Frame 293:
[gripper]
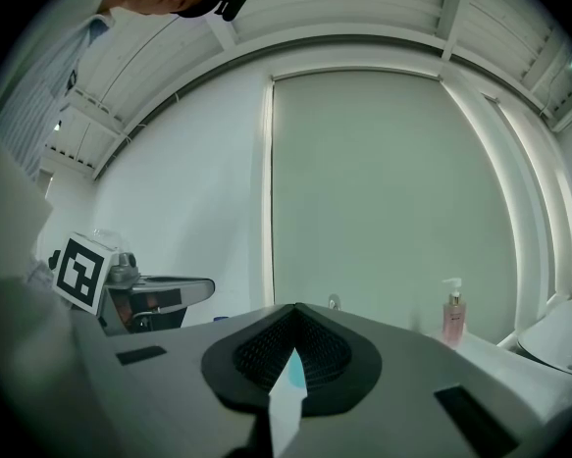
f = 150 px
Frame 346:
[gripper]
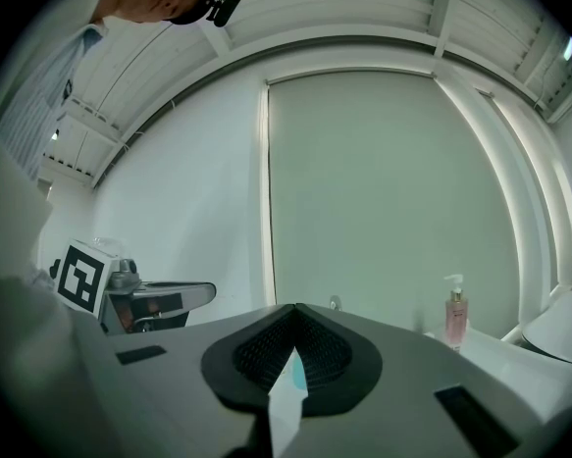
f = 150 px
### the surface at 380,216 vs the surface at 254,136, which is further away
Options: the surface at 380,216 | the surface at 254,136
the surface at 254,136

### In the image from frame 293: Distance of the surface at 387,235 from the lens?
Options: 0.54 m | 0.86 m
0.54 m

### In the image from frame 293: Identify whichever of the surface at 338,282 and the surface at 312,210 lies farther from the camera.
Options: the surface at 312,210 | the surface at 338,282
the surface at 312,210

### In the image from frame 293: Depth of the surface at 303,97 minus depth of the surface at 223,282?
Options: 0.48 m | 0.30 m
0.30 m

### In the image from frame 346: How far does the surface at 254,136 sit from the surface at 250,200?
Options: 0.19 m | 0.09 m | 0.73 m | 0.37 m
0.37 m

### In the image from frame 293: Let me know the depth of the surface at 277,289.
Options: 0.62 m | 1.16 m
0.62 m

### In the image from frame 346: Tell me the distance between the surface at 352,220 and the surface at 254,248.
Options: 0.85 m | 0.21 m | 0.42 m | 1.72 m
0.42 m

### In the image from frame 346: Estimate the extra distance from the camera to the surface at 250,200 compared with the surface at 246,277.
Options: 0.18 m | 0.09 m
0.09 m

